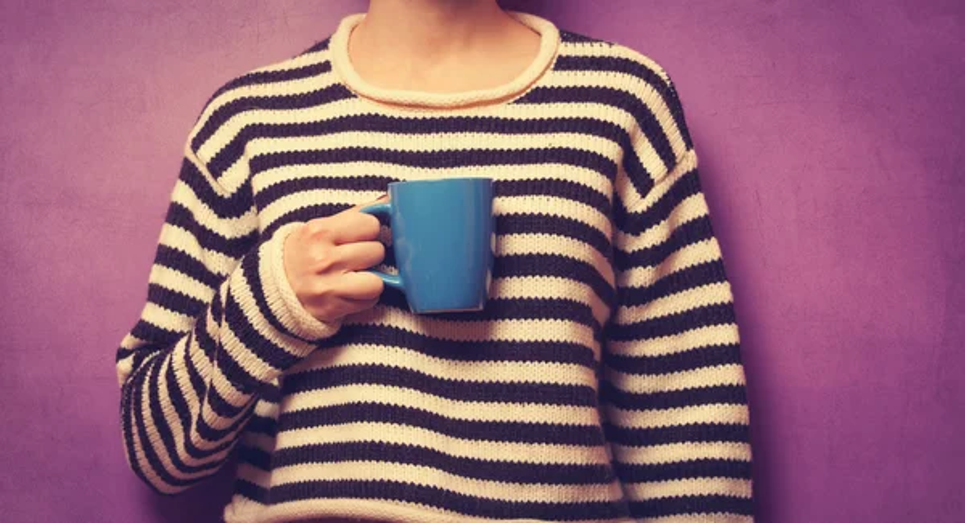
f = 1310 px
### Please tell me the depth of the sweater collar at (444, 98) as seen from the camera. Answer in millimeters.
1118 mm

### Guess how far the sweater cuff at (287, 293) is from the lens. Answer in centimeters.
103.2 cm

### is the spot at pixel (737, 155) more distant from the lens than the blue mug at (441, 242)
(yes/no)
yes

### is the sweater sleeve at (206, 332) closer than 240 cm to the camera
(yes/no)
yes

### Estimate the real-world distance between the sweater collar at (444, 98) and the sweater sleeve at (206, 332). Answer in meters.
0.281 m

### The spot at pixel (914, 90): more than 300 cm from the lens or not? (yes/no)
no

